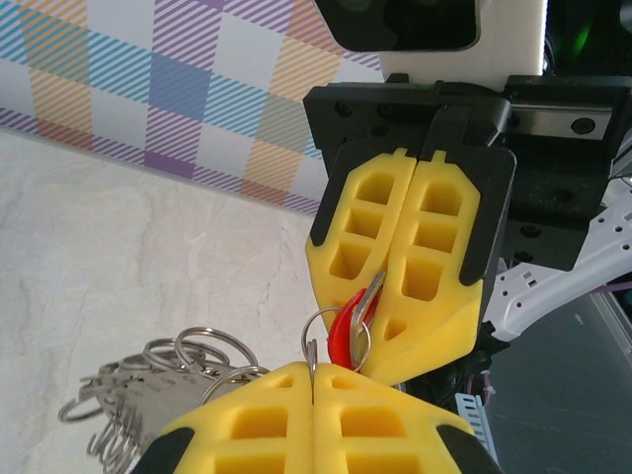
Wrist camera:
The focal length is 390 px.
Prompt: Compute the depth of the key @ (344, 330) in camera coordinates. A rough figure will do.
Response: 4 in.

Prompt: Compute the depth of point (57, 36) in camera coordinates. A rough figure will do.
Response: 22 in.

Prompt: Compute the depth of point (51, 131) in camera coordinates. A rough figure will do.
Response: 26 in.

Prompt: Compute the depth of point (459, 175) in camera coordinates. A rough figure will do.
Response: 4 in.

